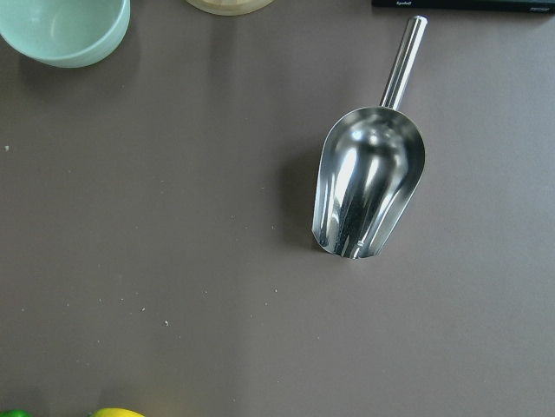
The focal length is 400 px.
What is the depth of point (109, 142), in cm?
42.8
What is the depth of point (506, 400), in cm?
38.2
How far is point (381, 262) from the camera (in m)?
0.40
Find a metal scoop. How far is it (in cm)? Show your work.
Pixel: (368, 186)
Edge pixels: (334, 124), (424, 147)
Apparent size = √((424 - 334)² + (147 - 124)²) = 93 px
Actual size ≈ 8.6 cm
Depth = focal length × actual size / apparent size = 400 × 8.6 / 93 = 37.0 cm
